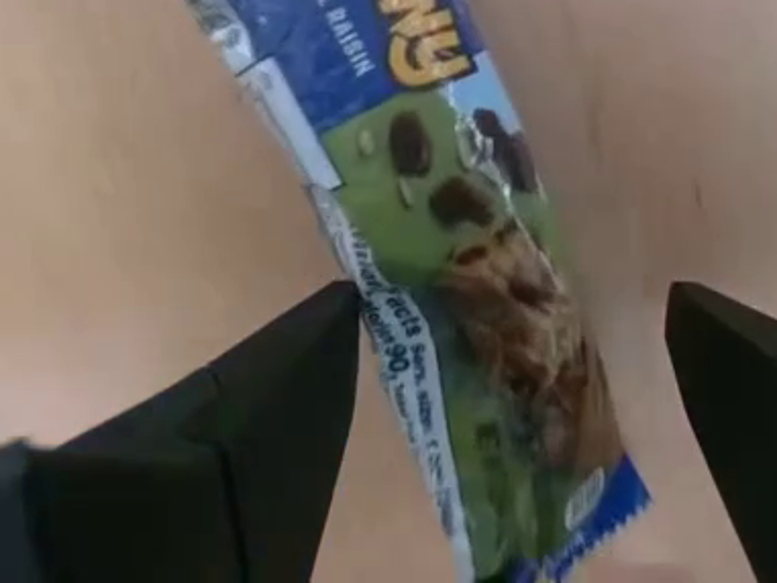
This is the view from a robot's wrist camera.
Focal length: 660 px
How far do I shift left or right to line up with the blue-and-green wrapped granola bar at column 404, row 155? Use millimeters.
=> Left: 16 mm.
